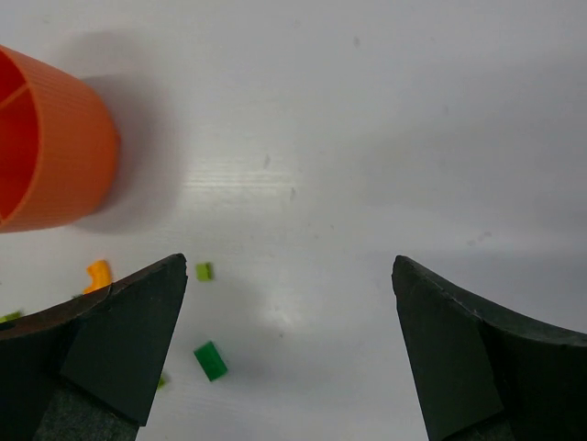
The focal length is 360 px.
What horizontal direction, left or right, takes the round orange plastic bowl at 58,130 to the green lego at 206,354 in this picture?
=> Right
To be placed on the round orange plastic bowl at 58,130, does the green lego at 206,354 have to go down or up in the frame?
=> Up
